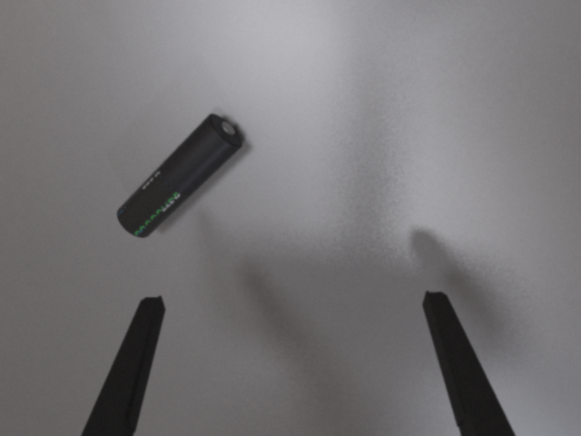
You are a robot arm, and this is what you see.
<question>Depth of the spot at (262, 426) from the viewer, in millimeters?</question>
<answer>185 millimeters</answer>
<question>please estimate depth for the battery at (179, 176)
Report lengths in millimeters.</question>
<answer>144 millimeters</answer>
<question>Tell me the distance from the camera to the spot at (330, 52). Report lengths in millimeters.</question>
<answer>136 millimeters</answer>
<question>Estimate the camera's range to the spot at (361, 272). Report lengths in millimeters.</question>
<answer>155 millimeters</answer>
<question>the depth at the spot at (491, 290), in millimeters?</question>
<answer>147 millimeters</answer>
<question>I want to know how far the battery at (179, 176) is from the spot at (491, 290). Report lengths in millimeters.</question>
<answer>109 millimeters</answer>
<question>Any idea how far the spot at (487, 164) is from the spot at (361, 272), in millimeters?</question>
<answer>53 millimeters</answer>
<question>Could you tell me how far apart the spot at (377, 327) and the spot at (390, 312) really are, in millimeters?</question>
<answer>8 millimeters</answer>
